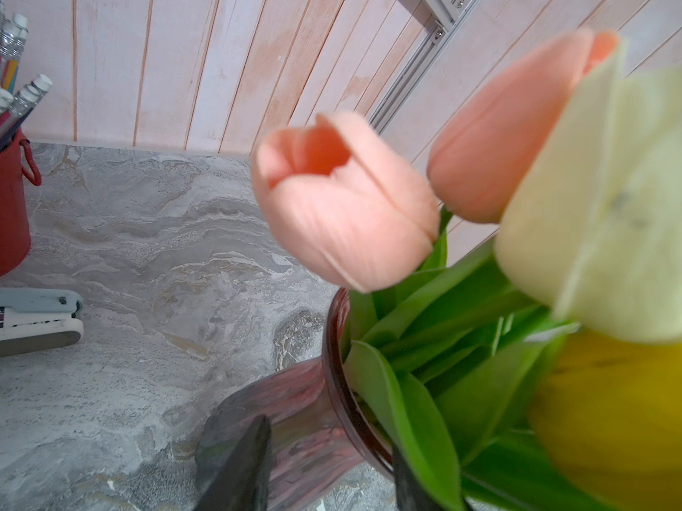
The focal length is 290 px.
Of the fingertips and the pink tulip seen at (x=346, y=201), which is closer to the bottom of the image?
The fingertips.
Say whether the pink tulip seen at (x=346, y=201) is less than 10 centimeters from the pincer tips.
Yes.
